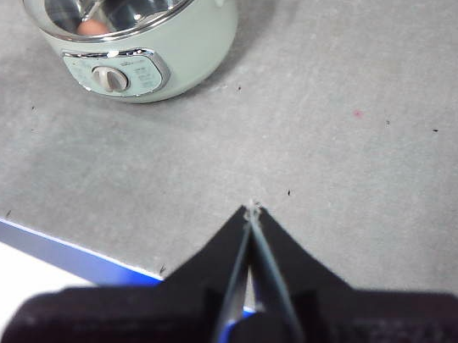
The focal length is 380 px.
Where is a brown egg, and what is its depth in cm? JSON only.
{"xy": [91, 27], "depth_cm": 49.9}
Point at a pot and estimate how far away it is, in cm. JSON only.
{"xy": [136, 13], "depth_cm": 55.0}
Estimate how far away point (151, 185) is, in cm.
46.2
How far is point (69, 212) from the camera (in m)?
0.460
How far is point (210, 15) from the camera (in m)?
0.445
